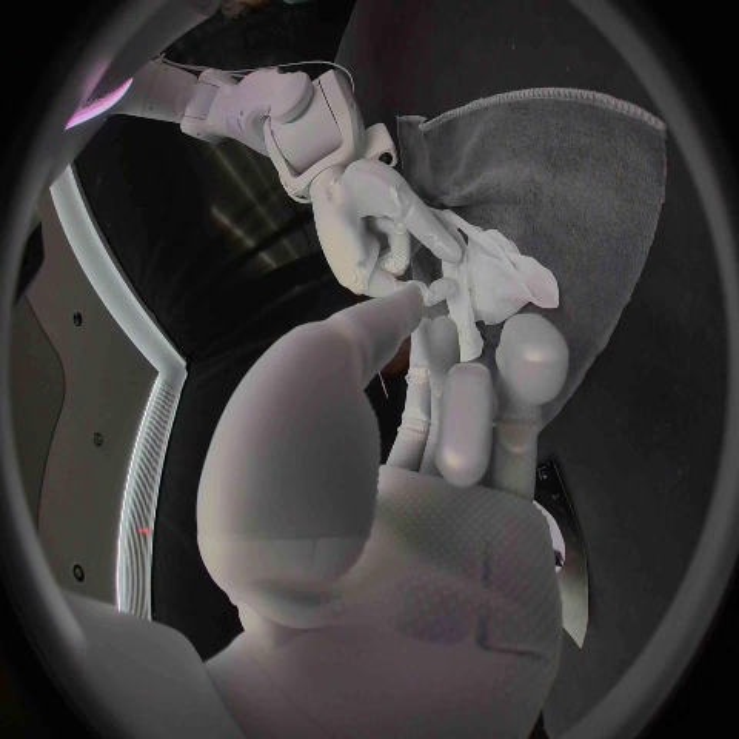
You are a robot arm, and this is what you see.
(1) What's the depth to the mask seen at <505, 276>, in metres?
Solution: 0.15 metres
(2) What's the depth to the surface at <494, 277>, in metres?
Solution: 0.16 metres
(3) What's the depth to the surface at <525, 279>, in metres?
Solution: 0.13 metres
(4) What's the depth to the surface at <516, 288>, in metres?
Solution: 0.14 metres
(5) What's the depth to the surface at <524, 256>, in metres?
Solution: 0.12 metres
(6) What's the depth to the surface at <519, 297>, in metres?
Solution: 0.14 metres
